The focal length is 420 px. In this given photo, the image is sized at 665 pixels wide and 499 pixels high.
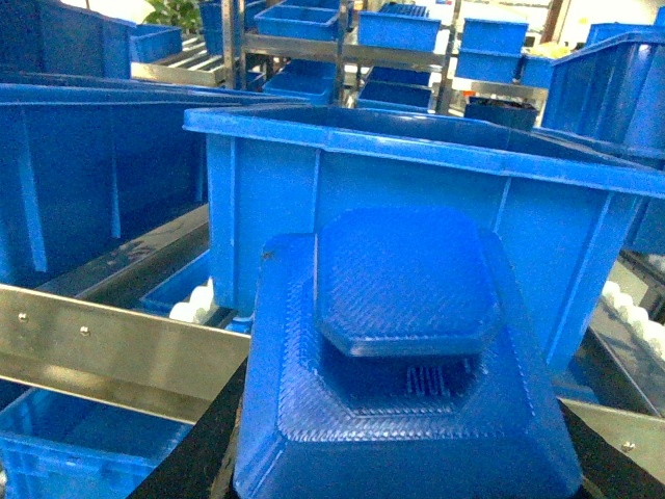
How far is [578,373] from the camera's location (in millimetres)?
350

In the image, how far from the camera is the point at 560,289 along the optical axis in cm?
31.2

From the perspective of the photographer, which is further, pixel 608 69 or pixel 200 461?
pixel 608 69

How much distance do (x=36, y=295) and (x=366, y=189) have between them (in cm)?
26.7

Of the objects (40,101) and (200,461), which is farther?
(40,101)

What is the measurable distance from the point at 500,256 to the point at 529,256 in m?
0.256

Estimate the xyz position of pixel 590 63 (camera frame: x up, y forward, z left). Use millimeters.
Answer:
(357, 762, -453)

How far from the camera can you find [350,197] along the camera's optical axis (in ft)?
1.021

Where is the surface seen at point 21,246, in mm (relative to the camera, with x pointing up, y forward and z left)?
(11, 358, 274)

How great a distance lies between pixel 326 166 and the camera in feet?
0.999

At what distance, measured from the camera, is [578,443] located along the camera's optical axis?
6.7 cm

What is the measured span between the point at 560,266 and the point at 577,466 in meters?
0.274

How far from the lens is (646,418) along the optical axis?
28.0cm

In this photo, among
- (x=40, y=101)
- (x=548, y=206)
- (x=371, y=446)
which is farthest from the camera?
(x=40, y=101)

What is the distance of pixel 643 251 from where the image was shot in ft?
2.380

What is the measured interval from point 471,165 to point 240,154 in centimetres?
16.7

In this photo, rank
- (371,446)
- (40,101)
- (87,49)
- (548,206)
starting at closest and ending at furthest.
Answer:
(371,446)
(548,206)
(40,101)
(87,49)

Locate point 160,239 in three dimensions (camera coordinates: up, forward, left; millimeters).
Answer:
(23, 494, 213)

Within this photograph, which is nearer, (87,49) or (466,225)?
(466,225)

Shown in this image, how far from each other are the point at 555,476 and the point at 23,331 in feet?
1.321

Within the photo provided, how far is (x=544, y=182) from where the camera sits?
0.924 ft

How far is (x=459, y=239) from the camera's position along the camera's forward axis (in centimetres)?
7.1
